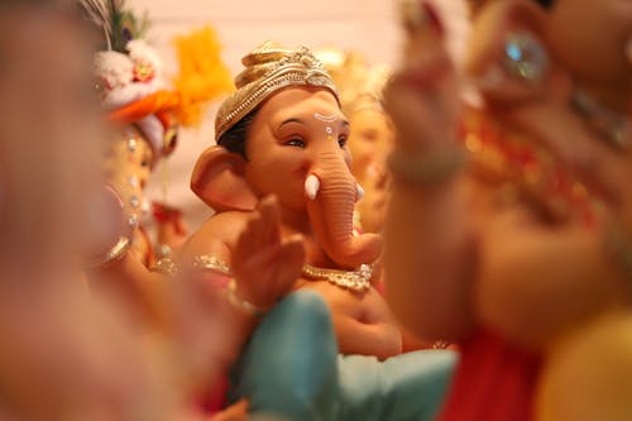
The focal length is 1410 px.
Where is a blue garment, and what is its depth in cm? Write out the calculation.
Location: (331, 377)
Edge pixels: (243, 354), (443, 395)
Span in the image = √((443 − 243)² + (395 − 354)²) = 204 px
Physical span ≈ 12.4 cm
Distance from the camera = focal length × physical span / span in the image = 1410 × 12.4 / 204 = 85.7 cm
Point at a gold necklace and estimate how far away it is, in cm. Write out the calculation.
Location: (341, 277)
Edge pixels: (302, 273), (369, 280)
Span in the image = √((369 − 302)² + (280 − 273)²) = 67 px
Physical span ≈ 5.1 cm
Distance from the camera = focal length × physical span / span in the image = 1410 × 5.1 / 67 = 107.3 cm
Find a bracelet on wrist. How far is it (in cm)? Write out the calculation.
Location: (243, 302)
Edge pixels: (228, 288), (262, 315)
Span in the image = √((262 − 228)² + (315 − 288)²) = 43 px
Physical span ≈ 2.6 cm
Distance from the camera = focal length × physical span / span in the image = 1410 × 2.6 / 43 = 85.3 cm
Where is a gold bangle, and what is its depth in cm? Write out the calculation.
Location: (426, 166)
Edge pixels: (388, 167), (464, 163)
Span in the image = √((464 − 388)² + (167 − 163)²) = 76 px
Physical span ≈ 3.9 cm
Distance from the camera = focal length × physical span / span in the image = 1410 × 3.9 / 76 = 72.4 cm
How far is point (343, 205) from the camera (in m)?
1.070
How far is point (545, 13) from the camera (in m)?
0.761
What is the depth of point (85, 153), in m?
0.699
